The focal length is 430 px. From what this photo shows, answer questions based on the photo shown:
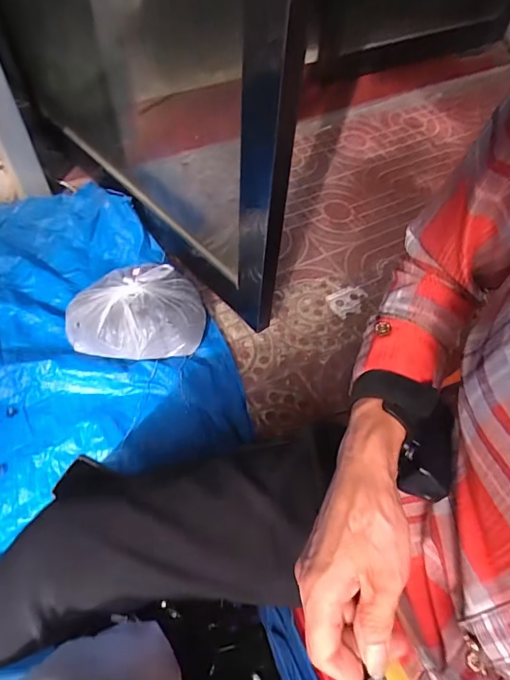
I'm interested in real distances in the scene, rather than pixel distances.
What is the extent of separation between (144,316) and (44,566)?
49.5 cm

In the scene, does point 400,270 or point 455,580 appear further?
point 400,270

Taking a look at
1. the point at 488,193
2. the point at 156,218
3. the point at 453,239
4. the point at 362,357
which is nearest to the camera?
the point at 488,193

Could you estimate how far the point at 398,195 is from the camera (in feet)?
4.341

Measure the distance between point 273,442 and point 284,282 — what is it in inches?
25.83

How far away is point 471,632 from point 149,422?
2.081 feet

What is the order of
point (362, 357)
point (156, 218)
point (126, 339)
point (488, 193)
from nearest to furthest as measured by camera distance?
point (488, 193), point (362, 357), point (126, 339), point (156, 218)

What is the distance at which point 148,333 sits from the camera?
32.39 inches

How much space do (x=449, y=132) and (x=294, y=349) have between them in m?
1.195

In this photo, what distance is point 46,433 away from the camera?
0.788 meters

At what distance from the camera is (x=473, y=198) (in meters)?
0.248

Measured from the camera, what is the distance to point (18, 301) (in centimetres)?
91.8

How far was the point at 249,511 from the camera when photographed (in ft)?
1.294

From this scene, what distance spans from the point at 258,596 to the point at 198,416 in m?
0.431

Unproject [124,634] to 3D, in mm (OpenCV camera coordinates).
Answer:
(-151, 339, 494)

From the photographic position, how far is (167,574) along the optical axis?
39.4 cm

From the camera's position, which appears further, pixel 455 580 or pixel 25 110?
pixel 25 110

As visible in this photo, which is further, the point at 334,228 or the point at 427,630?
the point at 334,228

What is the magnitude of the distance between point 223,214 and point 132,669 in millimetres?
949

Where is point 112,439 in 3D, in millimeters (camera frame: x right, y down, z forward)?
(-257, 180, 774)

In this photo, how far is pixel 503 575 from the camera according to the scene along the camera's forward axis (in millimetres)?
239

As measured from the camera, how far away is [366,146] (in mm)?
1475

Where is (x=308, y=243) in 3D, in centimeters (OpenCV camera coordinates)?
(14.2, -25.9, 114.8)
